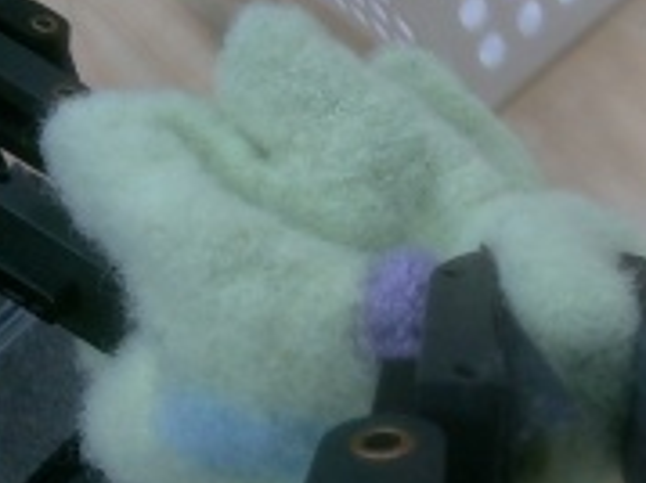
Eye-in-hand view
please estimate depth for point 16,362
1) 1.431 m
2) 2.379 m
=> 1)
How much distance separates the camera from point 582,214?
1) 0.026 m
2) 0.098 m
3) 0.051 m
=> 2)
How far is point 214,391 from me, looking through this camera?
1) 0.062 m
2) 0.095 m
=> 2)
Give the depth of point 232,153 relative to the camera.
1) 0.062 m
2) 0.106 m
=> 2)
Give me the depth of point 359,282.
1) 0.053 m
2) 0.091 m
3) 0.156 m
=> 2)
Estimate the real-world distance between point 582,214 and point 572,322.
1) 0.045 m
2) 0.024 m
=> 2)
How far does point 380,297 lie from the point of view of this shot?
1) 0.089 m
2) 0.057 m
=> 1)
